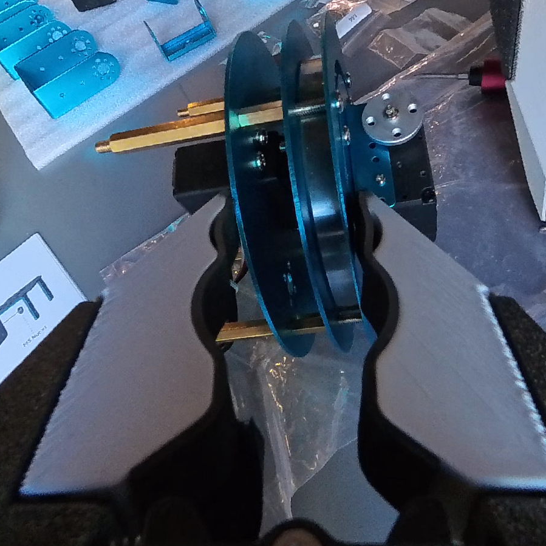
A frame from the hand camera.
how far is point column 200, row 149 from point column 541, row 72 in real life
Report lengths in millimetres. 138 mm
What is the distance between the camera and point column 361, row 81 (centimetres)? 30.1 cm
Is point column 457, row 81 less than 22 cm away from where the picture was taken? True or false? False
